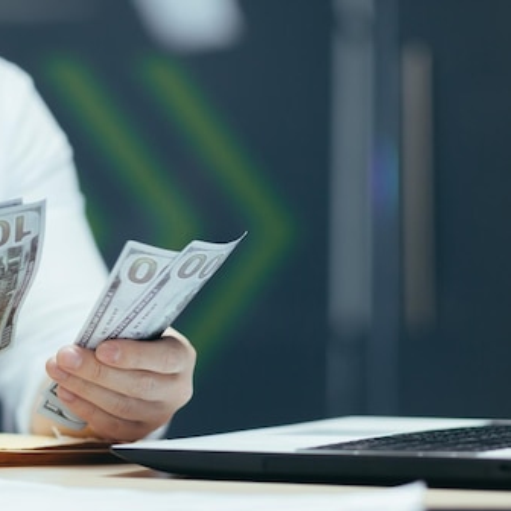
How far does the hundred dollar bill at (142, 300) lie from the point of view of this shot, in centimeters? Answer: ~121.6 centimeters
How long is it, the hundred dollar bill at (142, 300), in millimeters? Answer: ~160 millimeters
